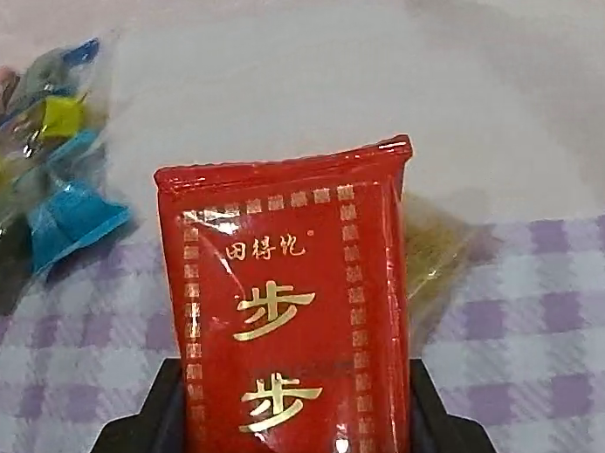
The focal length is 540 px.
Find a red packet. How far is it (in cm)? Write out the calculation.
Location: (284, 258)
Edges: (186, 391), (408, 373)
Apparent span = √((408 - 186)² + (391 - 373)²) = 223 px
Physical span ≈ 4.5 cm
Distance = focal length × physical span / apparent span = 540 × 4.5 / 223 = 10.9 cm
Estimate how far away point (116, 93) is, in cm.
22.9
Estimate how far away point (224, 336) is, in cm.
10.8
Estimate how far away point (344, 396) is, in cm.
10.1
